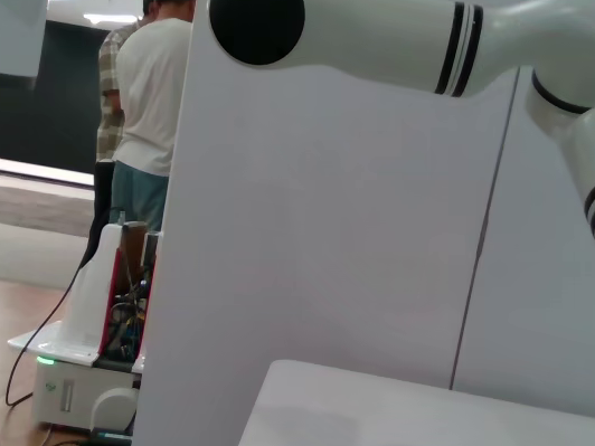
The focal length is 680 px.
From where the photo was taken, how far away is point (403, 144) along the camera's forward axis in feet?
2.534

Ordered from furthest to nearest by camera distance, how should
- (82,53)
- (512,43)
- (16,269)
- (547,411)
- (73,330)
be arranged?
(82,53) > (16,269) > (73,330) > (547,411) > (512,43)

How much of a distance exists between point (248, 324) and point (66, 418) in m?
1.323

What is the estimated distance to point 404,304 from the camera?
2.601 ft

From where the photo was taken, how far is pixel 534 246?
768mm

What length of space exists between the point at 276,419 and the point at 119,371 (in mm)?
1431

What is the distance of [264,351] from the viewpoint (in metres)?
0.824

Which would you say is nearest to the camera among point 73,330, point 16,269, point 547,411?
point 547,411

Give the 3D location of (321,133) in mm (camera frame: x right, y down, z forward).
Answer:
(28, -104, 785)

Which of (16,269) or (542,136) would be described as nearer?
(542,136)

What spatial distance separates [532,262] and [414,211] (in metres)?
0.146

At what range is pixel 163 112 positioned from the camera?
6.760ft

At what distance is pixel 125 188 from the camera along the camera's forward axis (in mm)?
2091

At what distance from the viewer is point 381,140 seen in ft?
2.542

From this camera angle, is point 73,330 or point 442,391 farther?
point 73,330

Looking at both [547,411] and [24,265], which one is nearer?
[547,411]

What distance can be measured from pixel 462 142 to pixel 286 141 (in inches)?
7.91

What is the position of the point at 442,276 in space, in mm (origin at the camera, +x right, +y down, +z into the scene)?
(168, 63, 783)

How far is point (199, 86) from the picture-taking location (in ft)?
2.638

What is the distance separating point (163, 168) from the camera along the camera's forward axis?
2092mm

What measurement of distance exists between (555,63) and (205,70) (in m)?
0.456

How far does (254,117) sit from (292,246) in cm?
15.8

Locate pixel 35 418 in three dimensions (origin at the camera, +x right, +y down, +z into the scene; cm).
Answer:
(-73.5, 55.0, 192.6)
